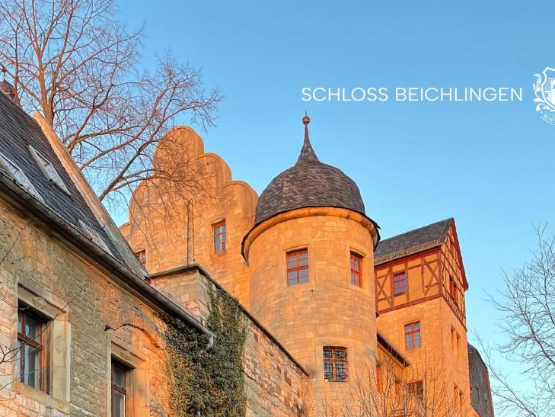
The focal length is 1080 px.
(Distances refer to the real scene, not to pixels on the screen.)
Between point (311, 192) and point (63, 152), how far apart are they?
8913 mm

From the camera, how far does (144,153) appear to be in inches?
922

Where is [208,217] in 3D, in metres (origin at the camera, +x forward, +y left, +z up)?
(32.62, 2.10, -0.28)

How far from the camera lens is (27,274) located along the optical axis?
12238 millimetres

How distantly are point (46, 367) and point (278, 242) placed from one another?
13320 mm

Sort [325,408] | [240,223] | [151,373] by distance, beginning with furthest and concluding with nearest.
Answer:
[240,223] → [325,408] → [151,373]

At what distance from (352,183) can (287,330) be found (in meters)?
4.31

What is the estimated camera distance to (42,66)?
23.5m

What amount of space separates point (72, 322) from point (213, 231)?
63.9ft

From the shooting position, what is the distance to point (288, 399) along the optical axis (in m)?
21.4

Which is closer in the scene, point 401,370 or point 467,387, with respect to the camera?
point 401,370

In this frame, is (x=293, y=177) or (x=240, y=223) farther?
(x=240, y=223)

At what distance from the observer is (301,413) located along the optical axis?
22.2m

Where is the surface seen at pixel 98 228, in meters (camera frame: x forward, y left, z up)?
(16.17, 2.69, -0.30)

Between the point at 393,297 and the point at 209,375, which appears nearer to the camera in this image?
the point at 209,375

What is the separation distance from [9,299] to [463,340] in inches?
1007

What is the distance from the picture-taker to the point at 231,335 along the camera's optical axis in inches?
706

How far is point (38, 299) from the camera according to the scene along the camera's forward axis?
40.6ft

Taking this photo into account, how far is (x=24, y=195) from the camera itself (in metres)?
12.0

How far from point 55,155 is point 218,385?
4611mm

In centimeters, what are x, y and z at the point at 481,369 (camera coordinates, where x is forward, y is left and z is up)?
(4293, -808, -636)

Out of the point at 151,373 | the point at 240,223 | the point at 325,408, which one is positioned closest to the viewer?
the point at 151,373

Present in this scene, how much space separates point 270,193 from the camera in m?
26.6
